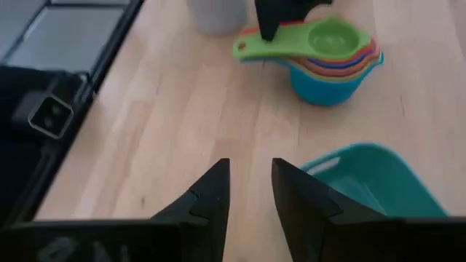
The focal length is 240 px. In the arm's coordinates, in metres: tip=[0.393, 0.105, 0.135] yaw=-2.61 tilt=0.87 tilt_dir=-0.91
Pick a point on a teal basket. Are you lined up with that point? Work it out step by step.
Teal basket: at (365, 171)
Going straight down, the gripper lands at: (265, 218)
Offset right in the image ≈ 0.096 m
Offset up in the image ≈ 0.037 m
Image right, in the arm's axes = (cos(yaw), sin(yaw)) = (cos(-2.61), sin(-2.61)) = (-0.862, -0.507)
Image up, in the arm's axes = (-sin(yaw), cos(yaw)) = (0.507, -0.862)
Move = offset right × image right + offset up × image up = 0.096 × (-0.862, -0.507) + 0.037 × (0.507, -0.862) = (-0.064, -0.081) m
New position = tip + move = (0.393, 0.105) + (-0.064, -0.081) = (0.329, 0.024) m
Distance to move = √((-0.064)² + (-0.081)²) = 0.103 m
Lined up (within 0.02 m)? 0.103 ≥ 0.02, so no
